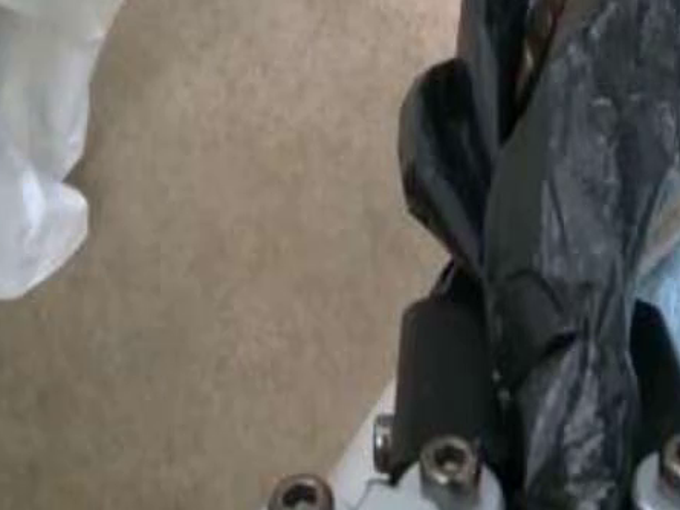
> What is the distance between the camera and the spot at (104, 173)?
Approximately 603 mm.
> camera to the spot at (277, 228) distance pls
Somewhere near 643 mm.
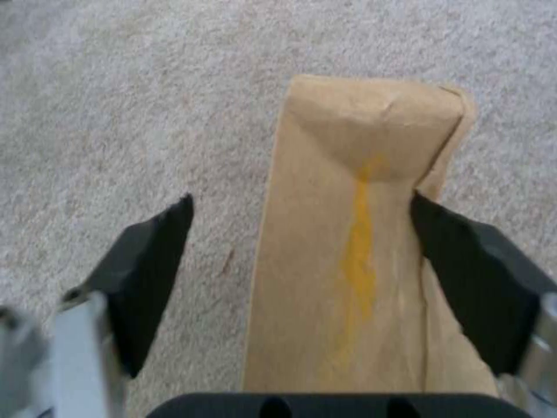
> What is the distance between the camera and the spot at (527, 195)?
Approximately 161 mm.
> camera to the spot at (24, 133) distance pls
Somewhere near 298 mm.
